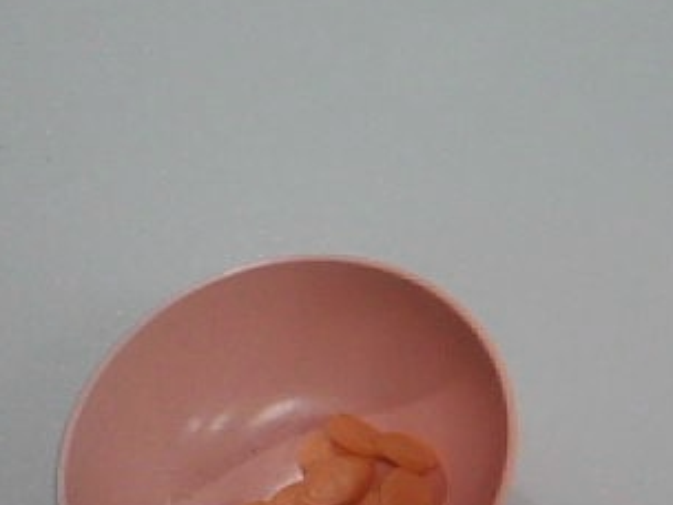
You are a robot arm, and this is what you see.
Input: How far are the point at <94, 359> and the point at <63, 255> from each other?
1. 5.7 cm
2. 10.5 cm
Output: 1
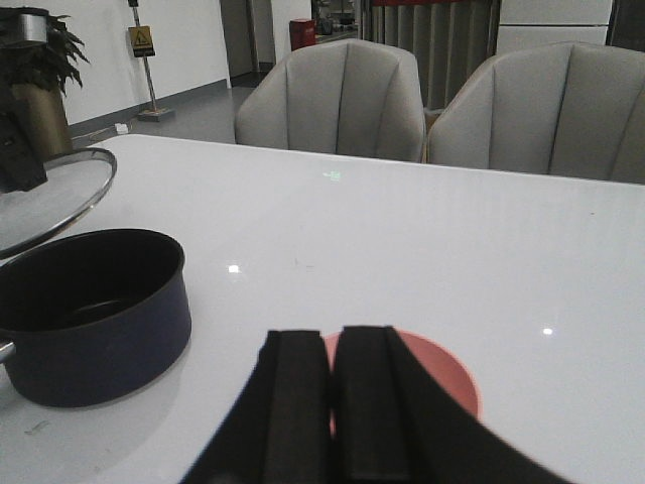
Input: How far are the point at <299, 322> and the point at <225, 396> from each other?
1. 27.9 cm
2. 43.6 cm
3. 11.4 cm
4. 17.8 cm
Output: 3
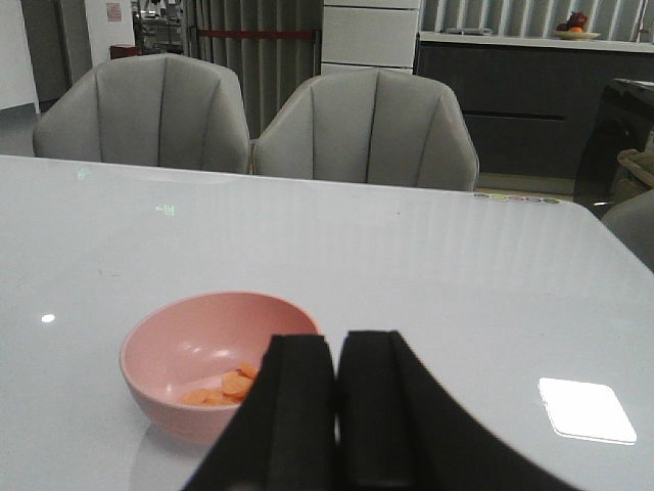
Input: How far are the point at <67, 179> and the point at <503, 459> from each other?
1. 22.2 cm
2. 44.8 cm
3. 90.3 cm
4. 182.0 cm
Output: 3
